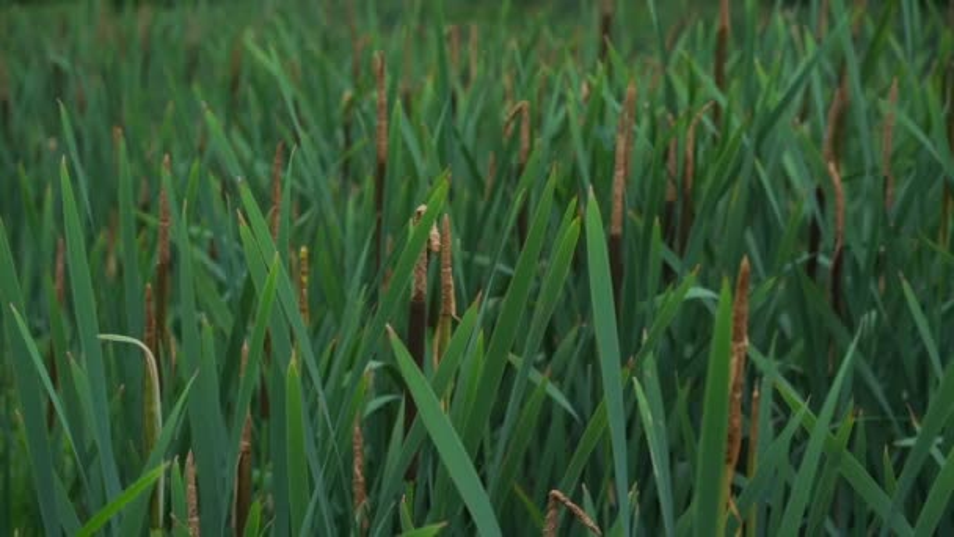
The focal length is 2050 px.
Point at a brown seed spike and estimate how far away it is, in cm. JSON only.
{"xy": [380, 149], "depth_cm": 300.8}
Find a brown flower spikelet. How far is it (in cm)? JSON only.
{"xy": [738, 368], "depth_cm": 218.8}
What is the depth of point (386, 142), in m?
3.049
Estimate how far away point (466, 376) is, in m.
2.363
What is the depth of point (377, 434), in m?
2.866
